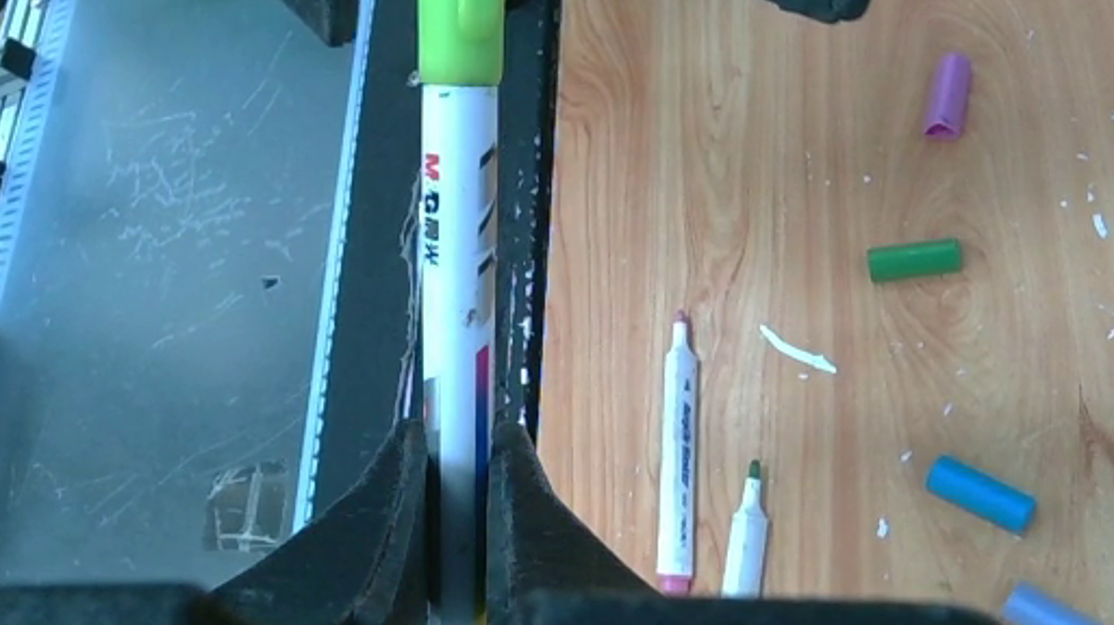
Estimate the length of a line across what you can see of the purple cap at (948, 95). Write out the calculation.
True span ≈ 3.3 cm
Edge pixels: (942, 137), (955, 53)
Span in pixels = √((955 − 942)² + (137 − 53)²) = 85 px
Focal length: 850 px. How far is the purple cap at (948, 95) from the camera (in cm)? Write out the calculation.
Distance = focal length × true span / span in pixels = 850 × 3.3 / 85 = 33.0 cm
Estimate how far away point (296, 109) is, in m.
0.519
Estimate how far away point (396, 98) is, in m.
0.474
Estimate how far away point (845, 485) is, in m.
0.300
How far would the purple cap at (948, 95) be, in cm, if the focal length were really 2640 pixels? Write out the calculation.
Distance = focal length × true span / span in pixels = 2640 × 3.3 / 85 = 102.5 cm
